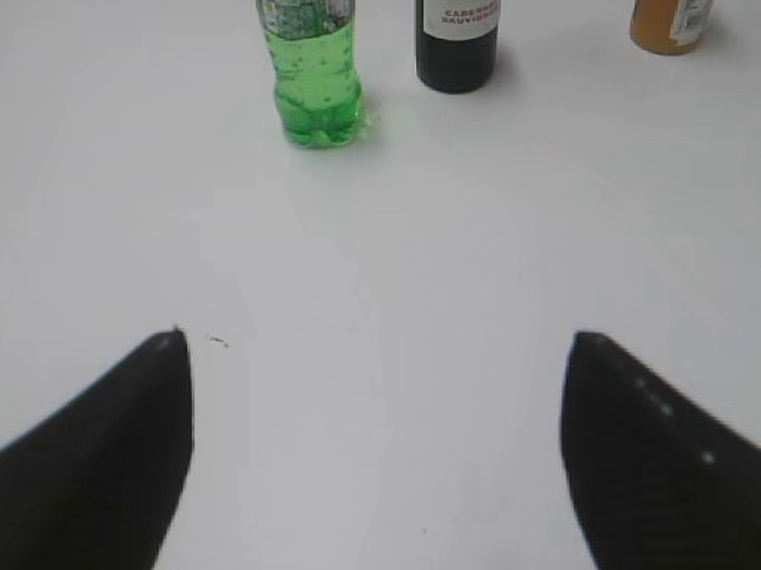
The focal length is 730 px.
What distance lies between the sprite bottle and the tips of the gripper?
The distance separating the sprite bottle from the fingertips is 33.9 centimetres.
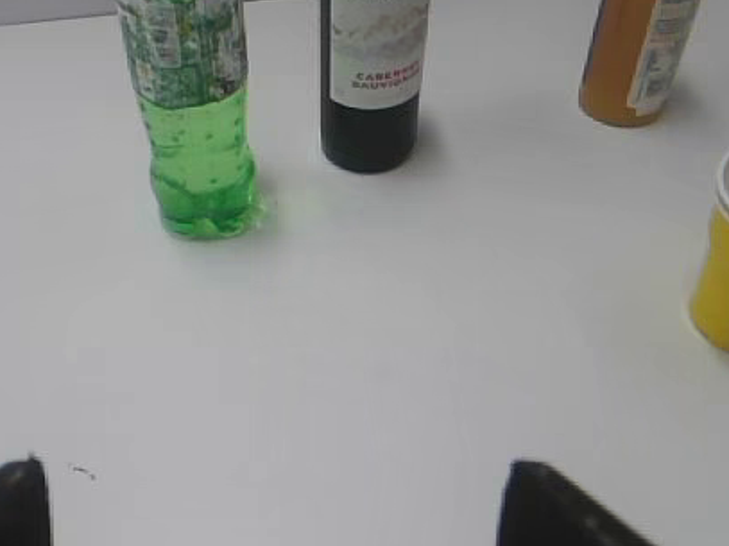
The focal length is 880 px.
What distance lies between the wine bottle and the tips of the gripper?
The distance separating the wine bottle from the fingertips is 38.6 centimetres.
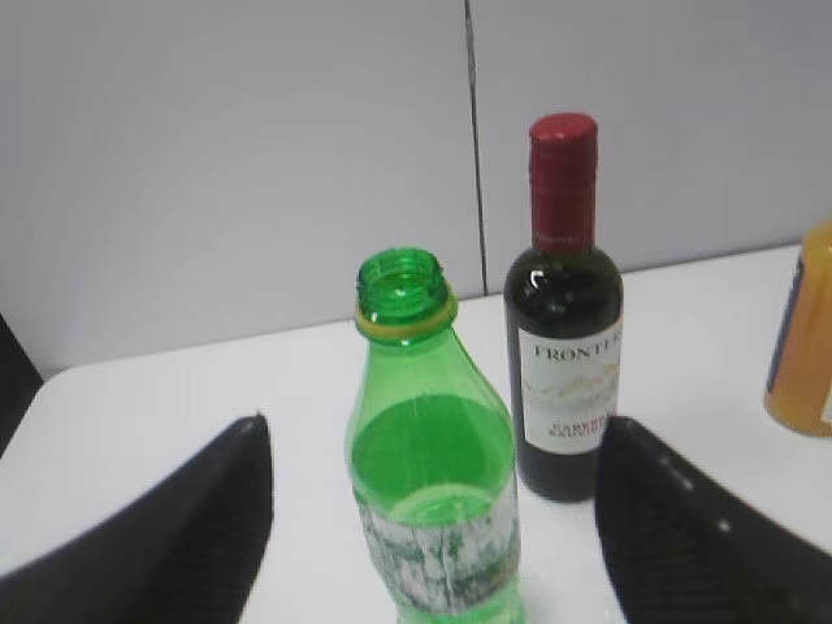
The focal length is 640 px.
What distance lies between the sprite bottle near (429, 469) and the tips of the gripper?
The distance separating the sprite bottle near (429, 469) from the fingertips is 9.9 centimetres.
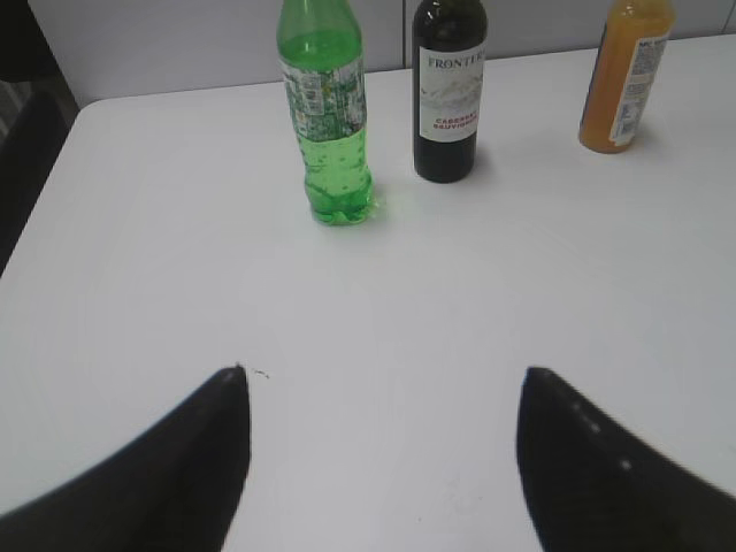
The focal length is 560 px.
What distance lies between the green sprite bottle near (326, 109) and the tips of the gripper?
The distance separating the green sprite bottle near (326, 109) from the fingertips is 33.3 centimetres.
